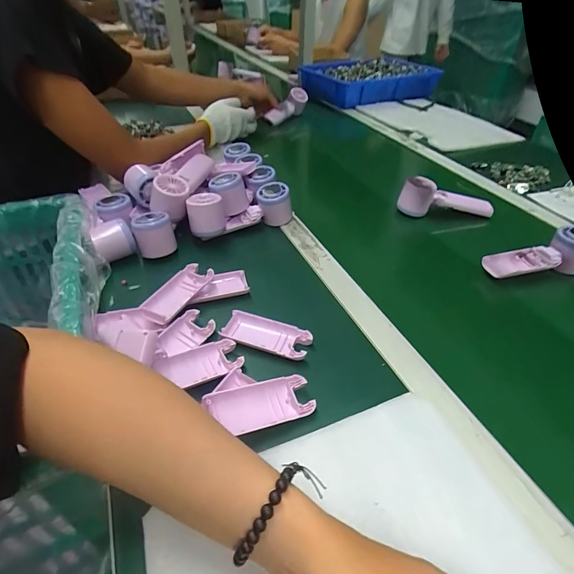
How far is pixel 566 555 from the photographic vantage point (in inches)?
10.96

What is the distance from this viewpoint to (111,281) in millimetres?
522

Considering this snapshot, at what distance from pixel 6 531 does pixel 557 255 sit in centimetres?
70.7

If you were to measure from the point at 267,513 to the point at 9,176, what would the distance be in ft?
3.005

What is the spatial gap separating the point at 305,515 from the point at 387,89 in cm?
127.3

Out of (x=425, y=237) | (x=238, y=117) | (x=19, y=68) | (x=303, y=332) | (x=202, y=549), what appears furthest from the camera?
(x=238, y=117)

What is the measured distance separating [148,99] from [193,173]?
0.613 metres

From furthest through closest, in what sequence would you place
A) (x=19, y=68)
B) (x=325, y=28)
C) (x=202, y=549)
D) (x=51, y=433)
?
(x=325, y=28) → (x=19, y=68) → (x=202, y=549) → (x=51, y=433)

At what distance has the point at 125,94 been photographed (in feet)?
3.555

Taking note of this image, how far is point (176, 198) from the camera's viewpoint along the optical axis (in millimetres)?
553

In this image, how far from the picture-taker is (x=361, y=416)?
0.354m

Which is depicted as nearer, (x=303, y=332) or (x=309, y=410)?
(x=309, y=410)

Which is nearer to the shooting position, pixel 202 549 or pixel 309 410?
pixel 202 549

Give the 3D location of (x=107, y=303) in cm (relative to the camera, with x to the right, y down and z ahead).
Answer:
(-24.4, 2.3, 49.8)

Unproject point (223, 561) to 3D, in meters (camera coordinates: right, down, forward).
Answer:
(-0.047, 0.202, 0.270)

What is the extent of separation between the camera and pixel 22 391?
0.734 ft

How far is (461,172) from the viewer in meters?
0.798

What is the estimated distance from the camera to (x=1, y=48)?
53.9cm

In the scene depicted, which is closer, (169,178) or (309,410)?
(309,410)

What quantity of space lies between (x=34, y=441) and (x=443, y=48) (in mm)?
2873

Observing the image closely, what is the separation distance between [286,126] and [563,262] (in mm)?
847

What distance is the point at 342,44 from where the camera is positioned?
1637 mm

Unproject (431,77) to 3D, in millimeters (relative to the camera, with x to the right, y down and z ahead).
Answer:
(457, -664, 1162)
